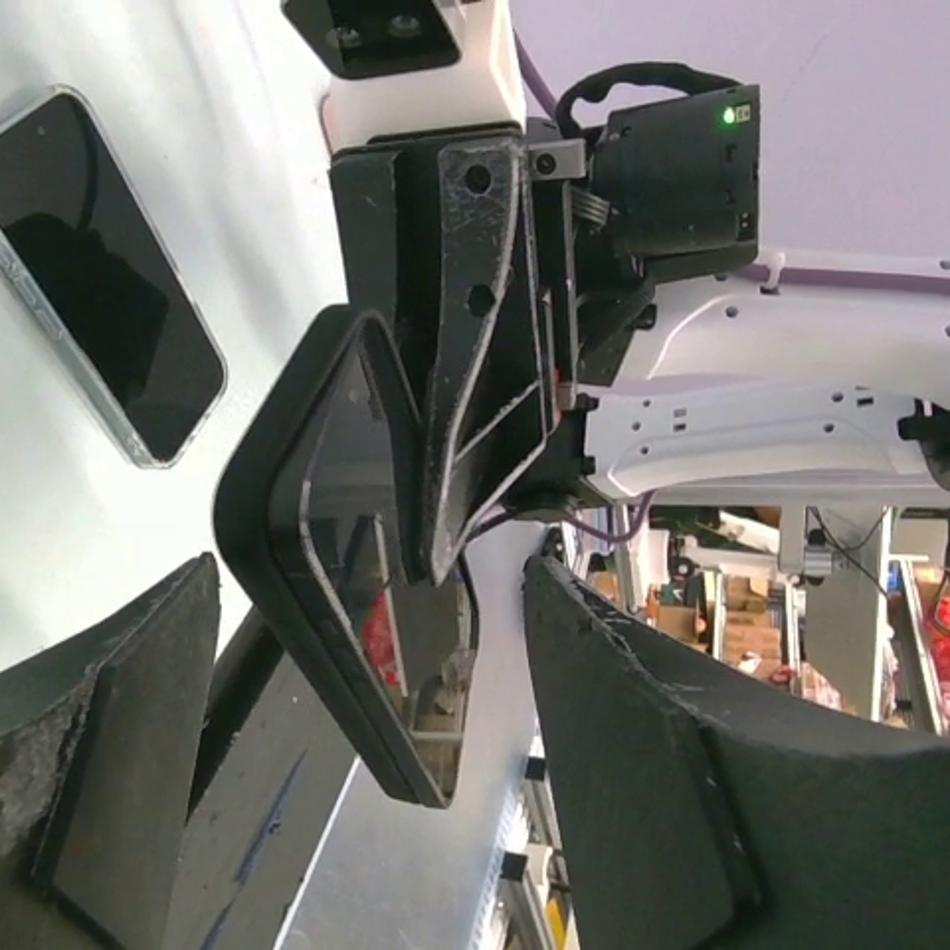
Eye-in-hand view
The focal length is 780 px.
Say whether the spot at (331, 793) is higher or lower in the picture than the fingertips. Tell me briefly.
The spot at (331, 793) is lower in the picture.
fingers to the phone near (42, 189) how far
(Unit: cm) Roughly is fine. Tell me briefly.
Something like 22 cm.
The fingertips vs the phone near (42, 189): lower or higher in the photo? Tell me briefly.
In the photo, the fingertips appear lower than the phone near (42, 189).
